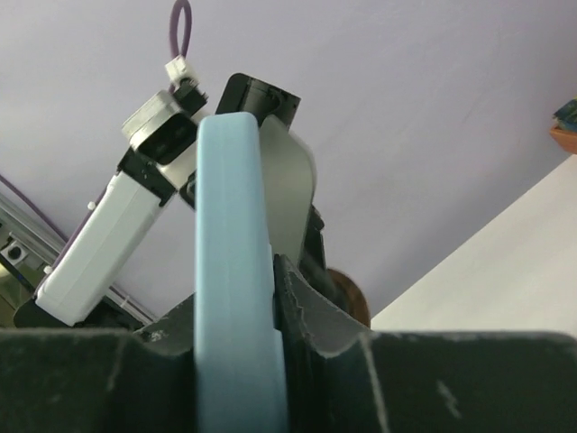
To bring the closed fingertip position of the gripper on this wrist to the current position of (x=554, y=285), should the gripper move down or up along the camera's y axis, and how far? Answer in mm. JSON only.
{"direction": "down", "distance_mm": 66}

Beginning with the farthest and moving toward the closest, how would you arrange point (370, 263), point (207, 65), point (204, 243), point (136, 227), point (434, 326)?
1. point (370, 263)
2. point (207, 65)
3. point (434, 326)
4. point (136, 227)
5. point (204, 243)

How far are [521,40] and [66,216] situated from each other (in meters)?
0.84

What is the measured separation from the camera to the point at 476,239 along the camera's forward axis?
0.66 meters

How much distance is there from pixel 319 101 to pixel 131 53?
12.71 inches

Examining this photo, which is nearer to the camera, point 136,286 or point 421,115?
point 421,115

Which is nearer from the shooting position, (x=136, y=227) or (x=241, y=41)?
(x=136, y=227)

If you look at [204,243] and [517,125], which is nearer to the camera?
[204,243]

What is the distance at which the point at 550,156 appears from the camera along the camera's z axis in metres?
0.69

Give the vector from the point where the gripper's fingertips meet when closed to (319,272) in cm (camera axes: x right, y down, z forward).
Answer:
(3.4, 2.3, 13.1)

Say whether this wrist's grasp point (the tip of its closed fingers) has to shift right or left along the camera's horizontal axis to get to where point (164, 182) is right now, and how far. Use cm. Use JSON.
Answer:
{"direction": "left", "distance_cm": 10.1}

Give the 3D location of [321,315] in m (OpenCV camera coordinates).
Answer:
(0.007, 0.022, 0.088)

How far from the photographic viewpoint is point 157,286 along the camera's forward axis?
0.77 metres

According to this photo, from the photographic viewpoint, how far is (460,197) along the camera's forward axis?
711mm

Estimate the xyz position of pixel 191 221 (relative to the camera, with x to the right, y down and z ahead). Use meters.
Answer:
(-0.183, 0.009, 0.720)

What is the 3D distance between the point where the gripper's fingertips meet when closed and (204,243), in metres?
0.06

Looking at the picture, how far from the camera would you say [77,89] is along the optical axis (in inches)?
25.42

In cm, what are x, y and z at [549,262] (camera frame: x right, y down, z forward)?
(33.2, 6.0, 52.0)

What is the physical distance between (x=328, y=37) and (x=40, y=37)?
0.48 m

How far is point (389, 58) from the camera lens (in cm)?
63.7

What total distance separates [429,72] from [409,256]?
12.79 inches

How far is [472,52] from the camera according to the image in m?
0.64

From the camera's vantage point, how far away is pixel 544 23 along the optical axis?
622 mm

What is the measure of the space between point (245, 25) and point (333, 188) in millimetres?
309

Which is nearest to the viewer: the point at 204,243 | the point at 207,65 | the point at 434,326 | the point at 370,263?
the point at 204,243

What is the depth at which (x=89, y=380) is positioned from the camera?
0.03m
